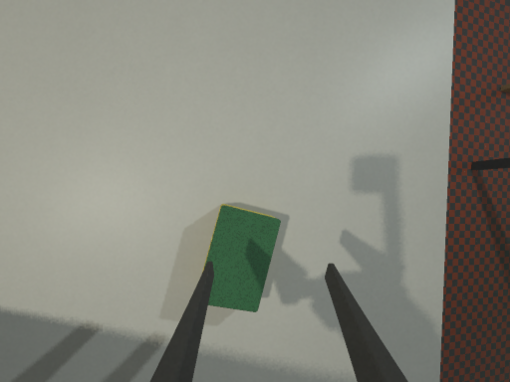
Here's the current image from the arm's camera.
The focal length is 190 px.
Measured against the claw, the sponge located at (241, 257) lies left.
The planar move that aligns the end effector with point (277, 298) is 15mm right and 104mm down.
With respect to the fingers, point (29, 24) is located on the left.
